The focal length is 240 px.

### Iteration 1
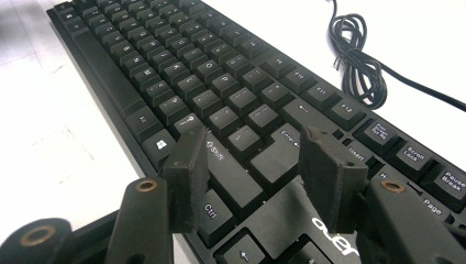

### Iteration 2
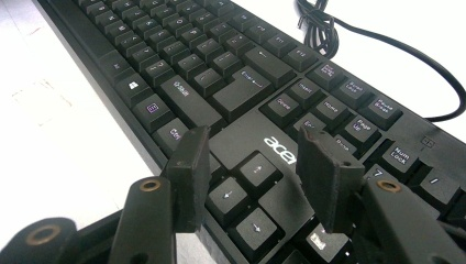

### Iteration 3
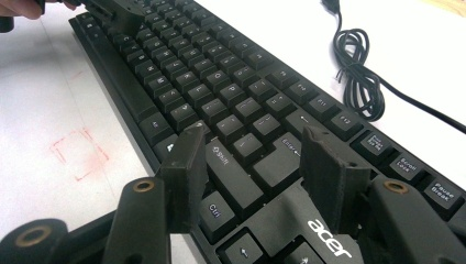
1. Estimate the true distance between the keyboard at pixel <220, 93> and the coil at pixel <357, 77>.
11.2 cm.
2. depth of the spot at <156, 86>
18.0 cm.
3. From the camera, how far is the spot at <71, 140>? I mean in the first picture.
16.2 cm.
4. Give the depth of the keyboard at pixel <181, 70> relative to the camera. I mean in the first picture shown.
16.9 cm.
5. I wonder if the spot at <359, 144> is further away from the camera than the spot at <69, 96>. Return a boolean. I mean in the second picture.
False
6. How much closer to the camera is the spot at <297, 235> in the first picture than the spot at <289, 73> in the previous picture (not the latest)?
4.3 cm.
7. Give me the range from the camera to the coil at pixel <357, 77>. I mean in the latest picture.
19.0 cm.
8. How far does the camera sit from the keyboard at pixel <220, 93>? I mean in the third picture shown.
17.2 cm.
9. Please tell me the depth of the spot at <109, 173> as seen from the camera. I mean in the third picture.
15.9 cm.
